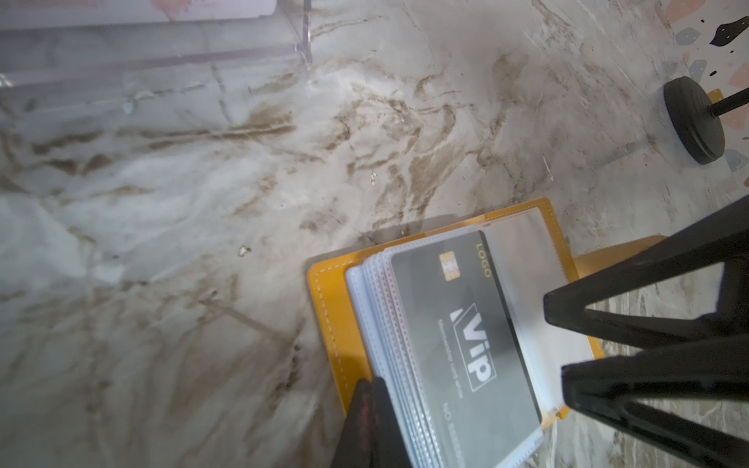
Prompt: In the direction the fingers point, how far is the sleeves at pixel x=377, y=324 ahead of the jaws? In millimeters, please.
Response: 16 millimeters

